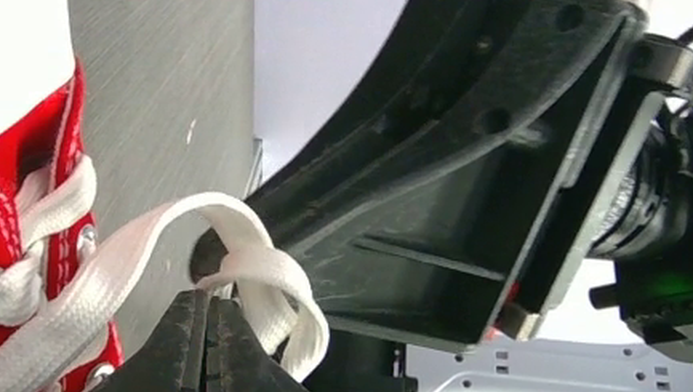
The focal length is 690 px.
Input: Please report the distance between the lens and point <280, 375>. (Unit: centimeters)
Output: 9.5 centimeters.
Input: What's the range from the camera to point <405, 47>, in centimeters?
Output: 21.3 centimeters.
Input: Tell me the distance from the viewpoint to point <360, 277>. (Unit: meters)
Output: 0.188 meters.
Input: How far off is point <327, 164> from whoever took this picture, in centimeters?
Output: 19.0 centimeters.
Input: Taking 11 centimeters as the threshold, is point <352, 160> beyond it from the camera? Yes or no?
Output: Yes.
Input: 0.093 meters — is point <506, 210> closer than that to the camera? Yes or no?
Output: No.
